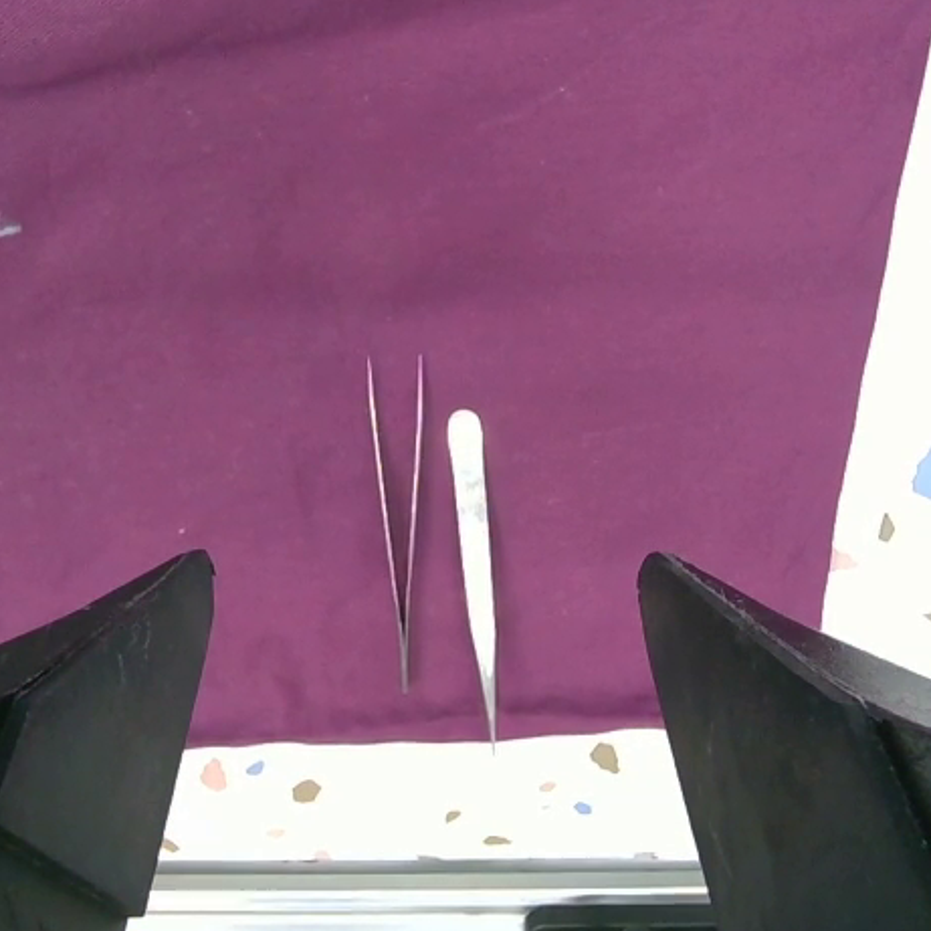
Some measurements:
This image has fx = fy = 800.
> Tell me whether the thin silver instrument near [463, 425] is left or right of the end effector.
right
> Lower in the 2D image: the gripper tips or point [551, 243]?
the gripper tips
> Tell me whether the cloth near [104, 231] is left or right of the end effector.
left
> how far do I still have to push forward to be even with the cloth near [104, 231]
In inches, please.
approx. 4.6 in
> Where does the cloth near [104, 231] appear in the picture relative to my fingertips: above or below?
above
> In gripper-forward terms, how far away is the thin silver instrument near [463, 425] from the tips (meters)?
approx. 0.094 m
